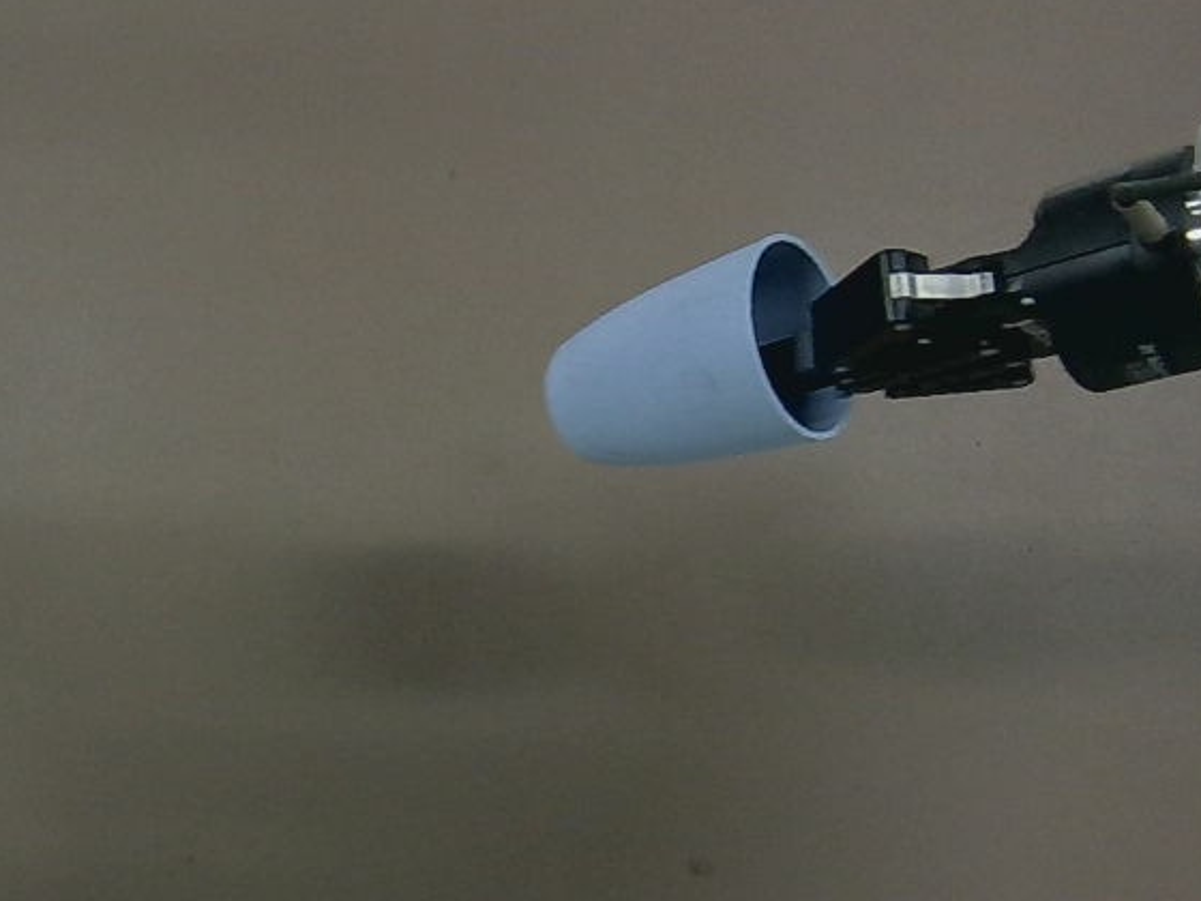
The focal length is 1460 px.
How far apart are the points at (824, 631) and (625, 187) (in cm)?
28.9
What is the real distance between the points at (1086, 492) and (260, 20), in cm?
56.4
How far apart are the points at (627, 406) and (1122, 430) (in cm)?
45.0
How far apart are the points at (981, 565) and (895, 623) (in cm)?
6.1
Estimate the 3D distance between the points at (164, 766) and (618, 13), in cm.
52.3
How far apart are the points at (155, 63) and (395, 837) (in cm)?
48.3
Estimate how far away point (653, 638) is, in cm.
84.9
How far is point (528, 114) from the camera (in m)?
0.88
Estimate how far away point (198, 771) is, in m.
0.84
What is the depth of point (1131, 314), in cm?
47.8
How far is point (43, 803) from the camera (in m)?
0.84
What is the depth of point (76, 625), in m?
0.85
